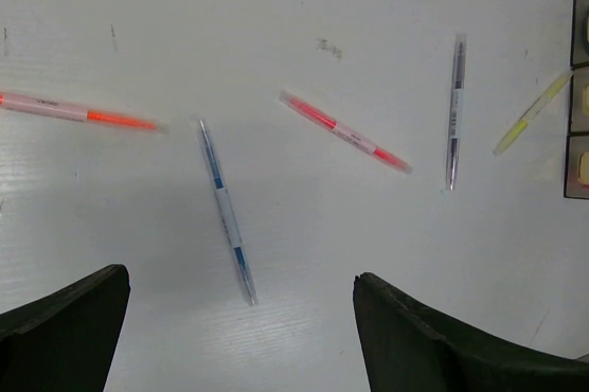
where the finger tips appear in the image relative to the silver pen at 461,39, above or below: below
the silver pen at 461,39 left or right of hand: right
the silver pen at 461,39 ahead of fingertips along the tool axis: 32.7 centimetres
